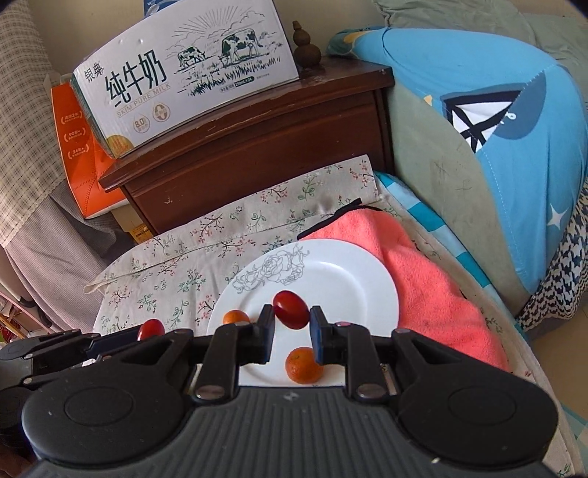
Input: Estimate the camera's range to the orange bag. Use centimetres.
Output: around 44.8 centimetres
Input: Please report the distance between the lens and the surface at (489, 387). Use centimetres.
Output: around 4.8 centimetres
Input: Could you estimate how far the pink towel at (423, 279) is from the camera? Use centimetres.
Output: around 24.0 centimetres
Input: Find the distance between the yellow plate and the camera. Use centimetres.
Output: no yellow plate in view
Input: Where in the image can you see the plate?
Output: (342, 276)
